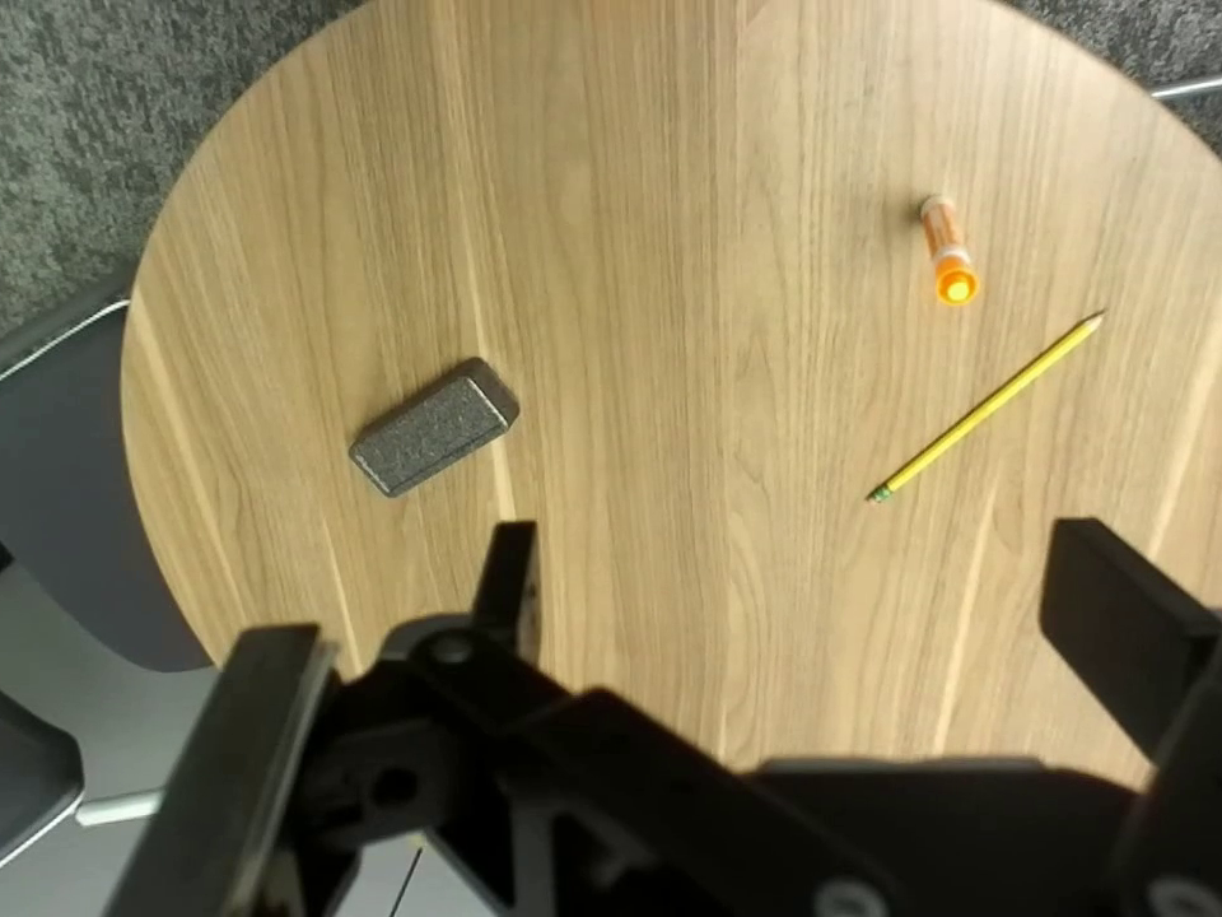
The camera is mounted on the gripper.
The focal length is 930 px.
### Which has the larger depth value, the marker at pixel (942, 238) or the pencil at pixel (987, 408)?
the pencil

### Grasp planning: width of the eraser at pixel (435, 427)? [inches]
2.3in

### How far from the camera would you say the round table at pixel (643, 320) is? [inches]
24.1in

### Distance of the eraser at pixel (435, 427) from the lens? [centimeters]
65.6cm

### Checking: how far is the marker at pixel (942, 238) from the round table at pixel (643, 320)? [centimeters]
19.6cm

